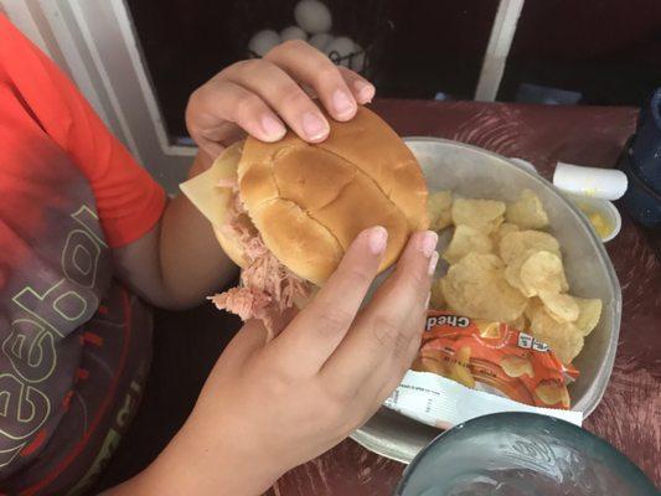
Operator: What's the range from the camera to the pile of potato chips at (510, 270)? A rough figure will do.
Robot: 56 cm
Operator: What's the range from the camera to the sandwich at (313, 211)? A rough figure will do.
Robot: 46 cm
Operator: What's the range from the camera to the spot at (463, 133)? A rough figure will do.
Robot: 67 cm
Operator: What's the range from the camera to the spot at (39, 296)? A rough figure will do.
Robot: 51 cm
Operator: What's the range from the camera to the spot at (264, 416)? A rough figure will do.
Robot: 44 cm
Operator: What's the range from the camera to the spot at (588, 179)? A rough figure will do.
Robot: 61 cm
